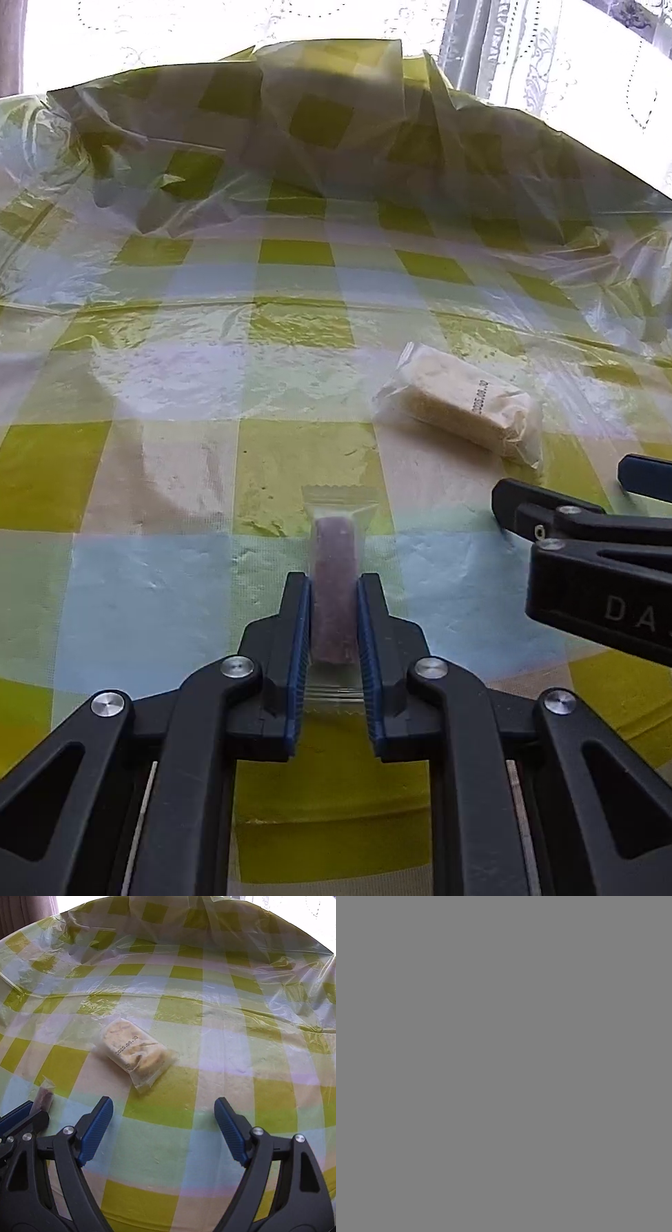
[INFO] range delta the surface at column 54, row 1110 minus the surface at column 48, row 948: -108 millimetres.
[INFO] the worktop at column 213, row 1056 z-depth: 151 millimetres.
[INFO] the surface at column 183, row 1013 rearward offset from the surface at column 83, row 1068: 42 millimetres.
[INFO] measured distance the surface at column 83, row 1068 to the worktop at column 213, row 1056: 129 millimetres.
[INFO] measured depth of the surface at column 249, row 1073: 142 millimetres.
